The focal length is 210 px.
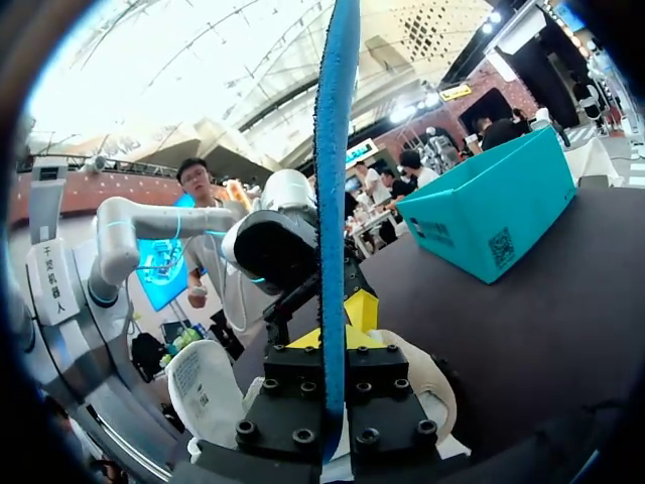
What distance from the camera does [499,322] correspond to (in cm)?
17.2

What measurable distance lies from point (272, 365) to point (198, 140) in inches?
227.90

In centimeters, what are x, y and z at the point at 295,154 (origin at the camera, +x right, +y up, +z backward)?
(-140.8, 316.6, -663.1)

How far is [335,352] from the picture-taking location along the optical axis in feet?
0.201

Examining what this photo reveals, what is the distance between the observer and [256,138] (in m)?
5.340

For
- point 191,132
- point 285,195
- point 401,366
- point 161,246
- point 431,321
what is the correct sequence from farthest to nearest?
point 191,132
point 161,246
point 285,195
point 431,321
point 401,366

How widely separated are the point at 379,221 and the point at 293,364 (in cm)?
252.7

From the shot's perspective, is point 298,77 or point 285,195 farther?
point 298,77

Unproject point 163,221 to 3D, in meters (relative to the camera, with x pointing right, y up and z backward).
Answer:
(-0.488, 0.075, -0.447)

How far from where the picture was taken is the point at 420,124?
521.5 centimetres

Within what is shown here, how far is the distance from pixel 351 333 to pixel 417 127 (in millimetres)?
6823

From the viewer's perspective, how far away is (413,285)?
0.390 m

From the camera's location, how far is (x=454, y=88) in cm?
393.9

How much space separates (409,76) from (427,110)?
1199mm

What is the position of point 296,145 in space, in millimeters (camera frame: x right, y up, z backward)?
(-1374, 3473, -6531)

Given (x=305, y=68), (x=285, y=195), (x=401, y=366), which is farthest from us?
(x=305, y=68)

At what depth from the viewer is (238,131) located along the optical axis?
15.745ft

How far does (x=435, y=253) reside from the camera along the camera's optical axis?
1.454 feet

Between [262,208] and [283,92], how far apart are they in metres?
6.099

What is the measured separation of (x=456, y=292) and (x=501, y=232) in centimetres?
11.4

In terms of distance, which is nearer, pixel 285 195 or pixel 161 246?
pixel 285 195

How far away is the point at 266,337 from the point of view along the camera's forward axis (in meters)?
0.615
